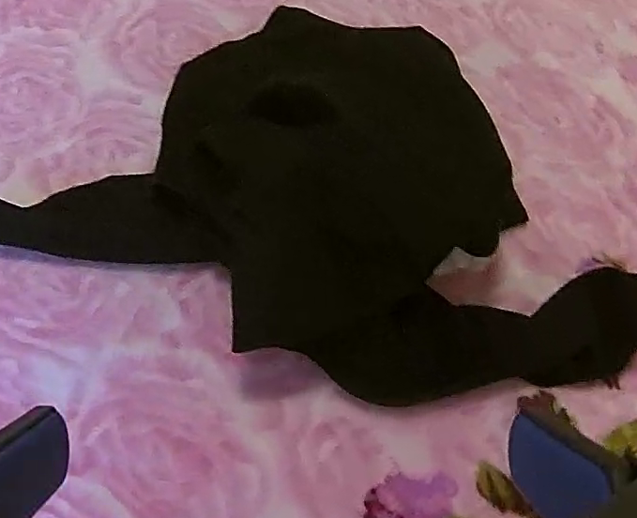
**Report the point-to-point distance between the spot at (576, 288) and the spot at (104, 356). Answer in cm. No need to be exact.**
34

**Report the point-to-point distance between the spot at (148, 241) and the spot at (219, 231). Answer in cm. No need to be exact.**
5

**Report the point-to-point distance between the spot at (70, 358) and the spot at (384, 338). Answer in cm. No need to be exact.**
22

